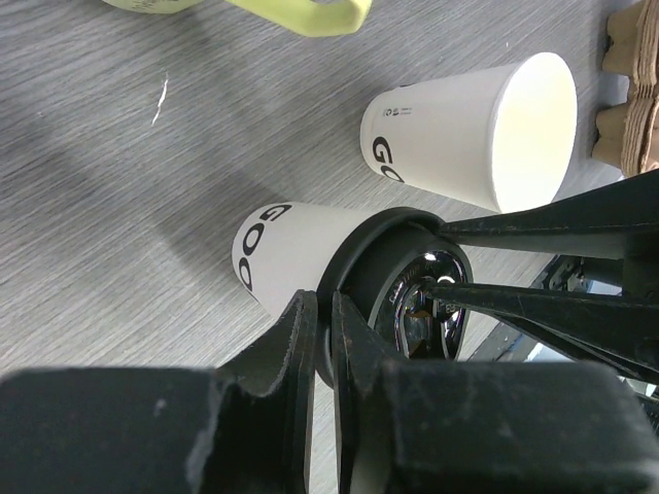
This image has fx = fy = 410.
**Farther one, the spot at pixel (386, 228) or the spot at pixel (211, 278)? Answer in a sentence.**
Of the spot at pixel (386, 228) and the spot at pixel (211, 278), the one with the larger depth is the spot at pixel (211, 278).

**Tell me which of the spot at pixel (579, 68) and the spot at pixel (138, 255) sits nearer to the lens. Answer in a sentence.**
Between the spot at pixel (579, 68) and the spot at pixel (138, 255), the one closer to the camera is the spot at pixel (138, 255).

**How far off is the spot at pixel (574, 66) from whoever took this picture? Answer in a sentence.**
The camera's distance to the spot at pixel (574, 66) comes out to 441 millimeters.

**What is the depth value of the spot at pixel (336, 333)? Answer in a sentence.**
The spot at pixel (336, 333) lies at roughly 103 millimeters from the camera.

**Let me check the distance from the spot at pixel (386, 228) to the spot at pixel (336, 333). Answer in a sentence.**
Measured point to point, the spot at pixel (386, 228) and the spot at pixel (336, 333) are 67 millimeters apart.

